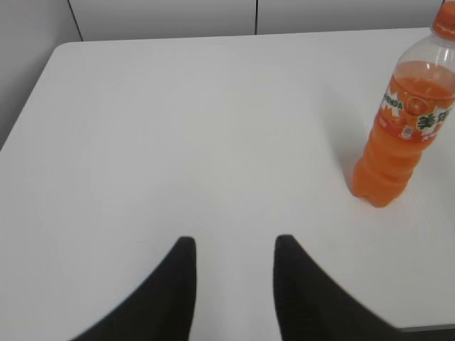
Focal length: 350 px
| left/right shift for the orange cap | right 16.7 cm |
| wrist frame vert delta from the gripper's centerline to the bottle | up 0.7 cm |
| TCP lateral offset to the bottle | right 16.3 cm |
